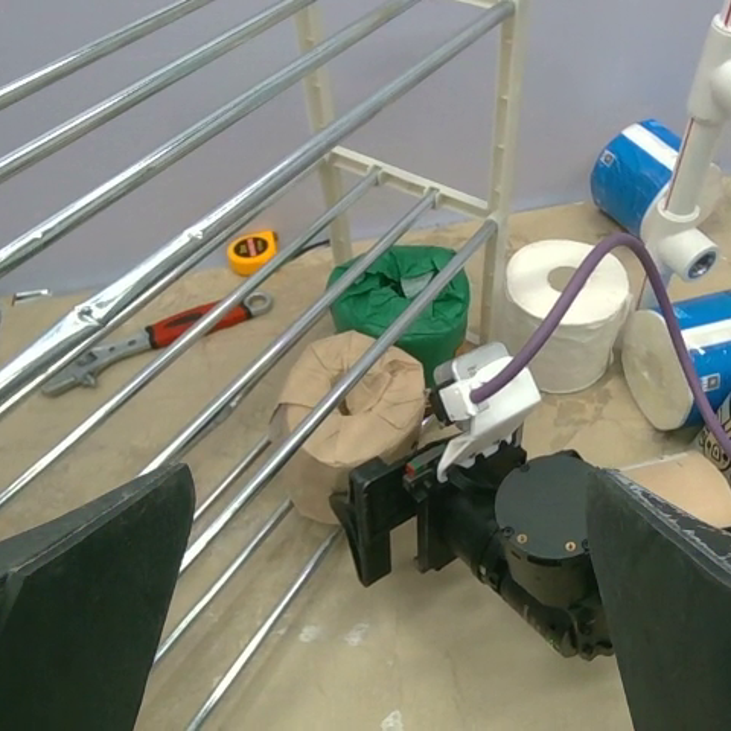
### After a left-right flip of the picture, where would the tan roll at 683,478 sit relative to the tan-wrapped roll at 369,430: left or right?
left

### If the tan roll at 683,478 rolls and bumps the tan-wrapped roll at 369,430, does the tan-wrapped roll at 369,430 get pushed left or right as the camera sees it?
left

